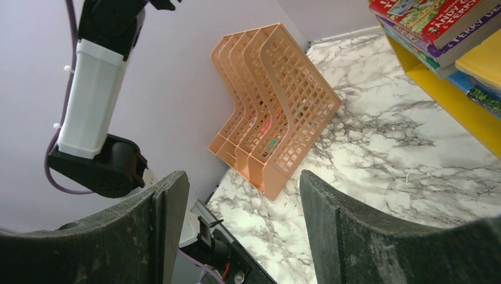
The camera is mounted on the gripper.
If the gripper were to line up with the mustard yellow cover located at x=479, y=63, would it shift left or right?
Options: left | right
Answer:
right
